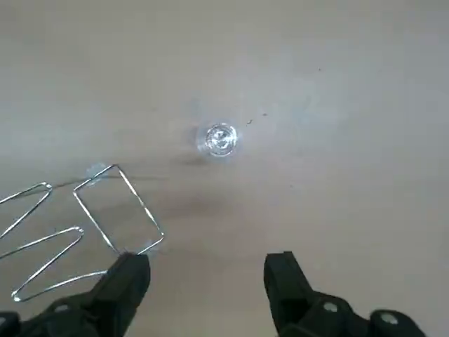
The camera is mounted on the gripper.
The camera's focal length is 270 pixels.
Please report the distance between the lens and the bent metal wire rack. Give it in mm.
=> 594 mm
